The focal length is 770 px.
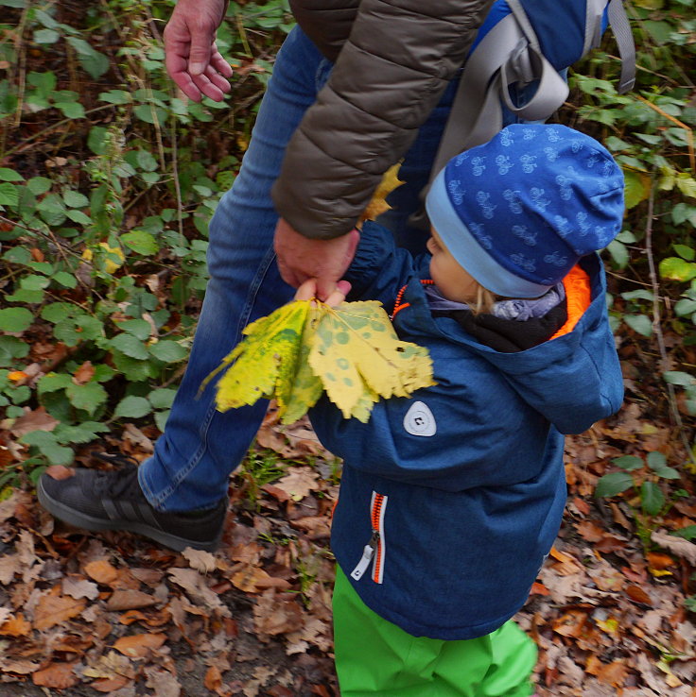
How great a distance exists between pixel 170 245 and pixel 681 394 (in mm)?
2638

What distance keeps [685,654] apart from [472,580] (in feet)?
4.93

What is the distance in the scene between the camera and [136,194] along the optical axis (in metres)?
3.85

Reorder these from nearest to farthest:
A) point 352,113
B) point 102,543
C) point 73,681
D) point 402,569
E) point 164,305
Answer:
point 352,113 → point 402,569 → point 73,681 → point 102,543 → point 164,305

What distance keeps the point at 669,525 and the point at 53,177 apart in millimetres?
3291

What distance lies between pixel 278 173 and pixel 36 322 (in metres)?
1.73

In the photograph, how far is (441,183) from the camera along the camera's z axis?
5.53 feet

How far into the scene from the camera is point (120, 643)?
7.88 ft

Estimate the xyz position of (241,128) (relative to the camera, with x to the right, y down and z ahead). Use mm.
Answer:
(-593, -1225, 4285)

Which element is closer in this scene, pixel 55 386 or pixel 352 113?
pixel 352 113

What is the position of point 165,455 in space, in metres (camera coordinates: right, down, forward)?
(-0.58, 0.34, 2.45)

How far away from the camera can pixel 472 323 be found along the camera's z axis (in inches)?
67.1

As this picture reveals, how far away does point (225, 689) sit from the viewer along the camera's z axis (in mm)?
2383

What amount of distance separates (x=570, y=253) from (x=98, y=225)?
213cm

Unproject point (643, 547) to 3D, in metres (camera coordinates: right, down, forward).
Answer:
(1.27, 0.85, 3.30)

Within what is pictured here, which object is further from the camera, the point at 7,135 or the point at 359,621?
the point at 7,135

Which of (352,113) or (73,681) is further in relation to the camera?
(73,681)

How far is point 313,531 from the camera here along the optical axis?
9.77 feet

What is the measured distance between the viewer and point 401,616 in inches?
77.0

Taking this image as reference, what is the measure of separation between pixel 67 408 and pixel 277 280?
1171 millimetres

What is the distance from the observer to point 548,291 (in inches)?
69.5

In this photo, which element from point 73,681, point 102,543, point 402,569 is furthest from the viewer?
point 102,543

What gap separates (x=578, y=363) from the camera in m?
1.66
